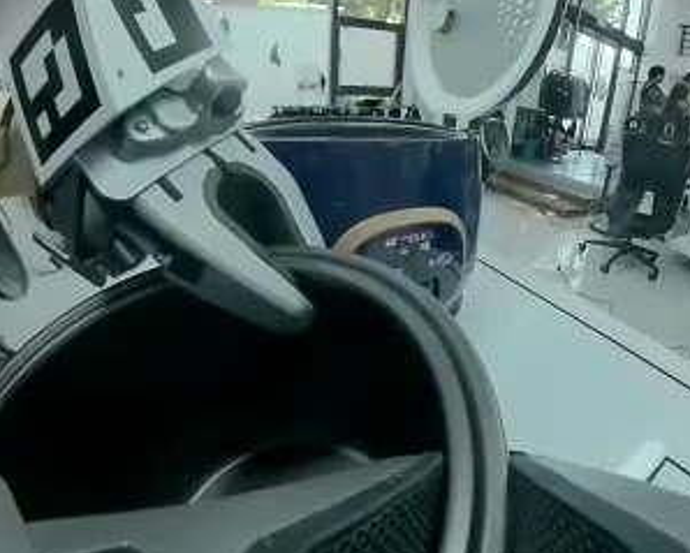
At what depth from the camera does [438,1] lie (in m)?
0.379

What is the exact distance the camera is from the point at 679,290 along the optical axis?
1.663 m

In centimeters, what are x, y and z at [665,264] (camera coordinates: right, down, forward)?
(248.0, -10.8, 197.5)

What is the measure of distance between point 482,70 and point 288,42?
4141 mm

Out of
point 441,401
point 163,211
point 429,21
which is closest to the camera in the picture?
point 441,401

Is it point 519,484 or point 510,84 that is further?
point 510,84

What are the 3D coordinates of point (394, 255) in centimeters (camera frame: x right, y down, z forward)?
(3.7, -1.6, 26.6)

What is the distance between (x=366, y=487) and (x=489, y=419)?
43 millimetres

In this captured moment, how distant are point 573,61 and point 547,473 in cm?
626.9

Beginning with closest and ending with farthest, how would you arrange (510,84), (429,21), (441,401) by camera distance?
(441,401) → (510,84) → (429,21)

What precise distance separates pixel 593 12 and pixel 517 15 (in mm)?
6271

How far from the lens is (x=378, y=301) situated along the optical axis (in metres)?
0.141

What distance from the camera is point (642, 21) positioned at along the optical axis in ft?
12.382

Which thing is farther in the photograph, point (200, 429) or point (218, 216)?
point (200, 429)

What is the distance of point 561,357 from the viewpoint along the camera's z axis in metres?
0.313

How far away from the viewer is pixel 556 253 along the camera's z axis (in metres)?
2.281

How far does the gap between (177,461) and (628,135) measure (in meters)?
2.560

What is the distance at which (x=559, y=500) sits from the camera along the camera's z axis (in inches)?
2.54

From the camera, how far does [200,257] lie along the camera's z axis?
0.156 metres

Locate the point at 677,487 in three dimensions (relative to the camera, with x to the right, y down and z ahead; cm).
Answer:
(23.8, 17.1, 16.0)

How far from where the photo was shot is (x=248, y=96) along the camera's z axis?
3834mm

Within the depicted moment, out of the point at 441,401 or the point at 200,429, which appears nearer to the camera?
the point at 441,401

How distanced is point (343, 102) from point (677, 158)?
365.6 cm
